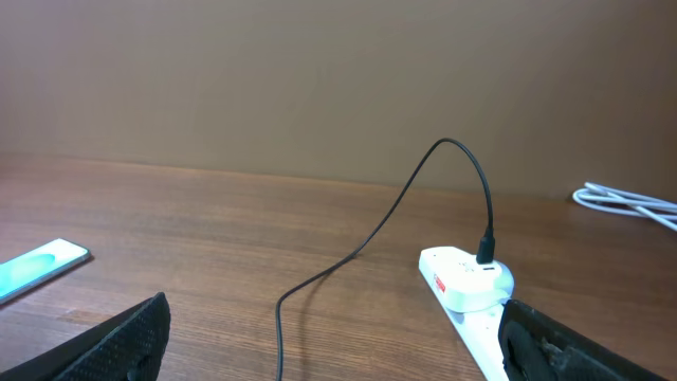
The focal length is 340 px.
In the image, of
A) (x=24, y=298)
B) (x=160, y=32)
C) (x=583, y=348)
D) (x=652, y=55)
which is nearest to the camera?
(x=583, y=348)

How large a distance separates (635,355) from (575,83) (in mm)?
378

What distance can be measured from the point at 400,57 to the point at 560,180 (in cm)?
33.9

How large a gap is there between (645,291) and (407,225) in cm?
27.6

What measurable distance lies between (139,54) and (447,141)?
0.553m

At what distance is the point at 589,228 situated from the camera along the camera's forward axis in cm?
50.0

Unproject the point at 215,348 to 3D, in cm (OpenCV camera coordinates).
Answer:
(-10.6, 14.1, 30.2)

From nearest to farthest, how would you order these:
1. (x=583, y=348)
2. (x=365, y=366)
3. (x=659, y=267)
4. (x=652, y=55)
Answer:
(x=583, y=348), (x=365, y=366), (x=659, y=267), (x=652, y=55)

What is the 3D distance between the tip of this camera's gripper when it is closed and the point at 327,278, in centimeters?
30.2

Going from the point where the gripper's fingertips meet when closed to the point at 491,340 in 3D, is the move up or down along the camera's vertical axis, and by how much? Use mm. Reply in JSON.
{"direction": "down", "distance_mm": 91}

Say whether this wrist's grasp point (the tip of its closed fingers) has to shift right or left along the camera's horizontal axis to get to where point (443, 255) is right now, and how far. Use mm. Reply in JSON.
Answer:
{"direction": "right", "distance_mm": 122}

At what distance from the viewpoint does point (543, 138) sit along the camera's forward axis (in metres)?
0.548

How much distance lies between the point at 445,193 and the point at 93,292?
20.46 inches

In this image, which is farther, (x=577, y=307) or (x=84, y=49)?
(x=84, y=49)

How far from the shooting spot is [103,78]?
628 millimetres

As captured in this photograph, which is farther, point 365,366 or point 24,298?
point 24,298

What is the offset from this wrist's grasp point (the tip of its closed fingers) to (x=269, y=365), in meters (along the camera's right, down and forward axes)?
(-0.055, 0.113, 0.193)

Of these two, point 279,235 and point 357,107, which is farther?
point 357,107

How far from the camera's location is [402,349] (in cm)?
30.4

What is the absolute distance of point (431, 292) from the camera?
37.1cm

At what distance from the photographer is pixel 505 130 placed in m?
0.553

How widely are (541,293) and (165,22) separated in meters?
0.669

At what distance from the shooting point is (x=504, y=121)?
546mm

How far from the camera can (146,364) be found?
0.084m

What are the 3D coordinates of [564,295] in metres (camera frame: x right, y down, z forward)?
(0.249, 0.116, 0.370)

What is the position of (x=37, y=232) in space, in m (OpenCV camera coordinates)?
(-0.404, 0.058, 0.461)

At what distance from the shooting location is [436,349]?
1.001 feet
